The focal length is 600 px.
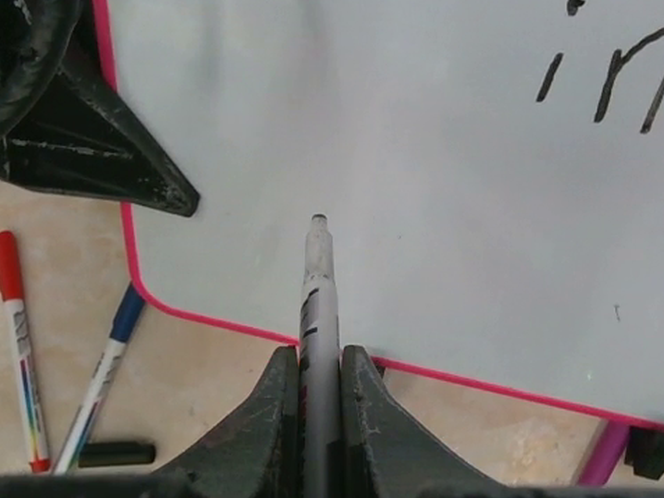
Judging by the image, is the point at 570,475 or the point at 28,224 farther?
the point at 28,224

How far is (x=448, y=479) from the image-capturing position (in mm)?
68

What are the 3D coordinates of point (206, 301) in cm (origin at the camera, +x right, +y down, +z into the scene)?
(-6.5, 2.7, 31.3)

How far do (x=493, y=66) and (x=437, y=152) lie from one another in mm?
39

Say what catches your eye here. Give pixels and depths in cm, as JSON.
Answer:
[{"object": "marker", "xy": [318, 271], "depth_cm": 16.6}, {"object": "whiteboard", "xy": [476, 216], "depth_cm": 25.1}]

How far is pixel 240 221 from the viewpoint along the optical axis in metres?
0.28

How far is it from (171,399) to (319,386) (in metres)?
0.25

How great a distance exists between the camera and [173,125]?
0.838 feet

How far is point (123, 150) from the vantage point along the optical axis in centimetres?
25.8

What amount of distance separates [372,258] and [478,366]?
0.269 feet

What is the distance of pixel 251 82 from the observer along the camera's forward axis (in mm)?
237

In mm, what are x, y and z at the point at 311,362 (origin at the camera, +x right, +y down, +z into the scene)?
(-4, 23, 121)

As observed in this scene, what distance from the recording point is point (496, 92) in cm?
21.9

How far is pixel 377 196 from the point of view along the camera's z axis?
256 millimetres

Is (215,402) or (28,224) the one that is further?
(28,224)

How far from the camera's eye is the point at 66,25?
0.524ft

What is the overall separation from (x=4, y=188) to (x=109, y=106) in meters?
0.16

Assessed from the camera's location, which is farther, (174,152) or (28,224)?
(28,224)
